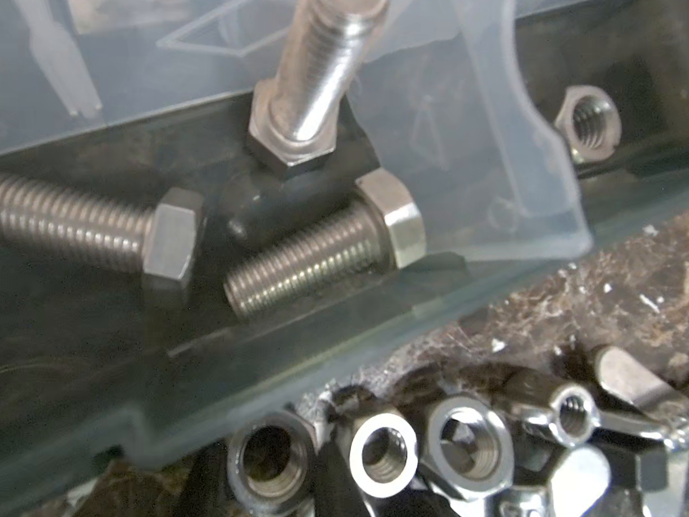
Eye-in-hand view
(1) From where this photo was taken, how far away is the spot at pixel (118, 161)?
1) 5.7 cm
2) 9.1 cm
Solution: 2
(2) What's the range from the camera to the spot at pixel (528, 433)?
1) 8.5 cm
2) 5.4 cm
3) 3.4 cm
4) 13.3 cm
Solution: 4
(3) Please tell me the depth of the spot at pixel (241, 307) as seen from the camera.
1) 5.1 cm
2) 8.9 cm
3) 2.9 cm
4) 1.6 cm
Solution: 2
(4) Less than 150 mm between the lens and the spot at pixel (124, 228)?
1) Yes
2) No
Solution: 1
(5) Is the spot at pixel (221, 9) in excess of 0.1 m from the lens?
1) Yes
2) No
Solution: 2
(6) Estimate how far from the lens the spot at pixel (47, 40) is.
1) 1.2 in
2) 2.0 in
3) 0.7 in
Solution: 2
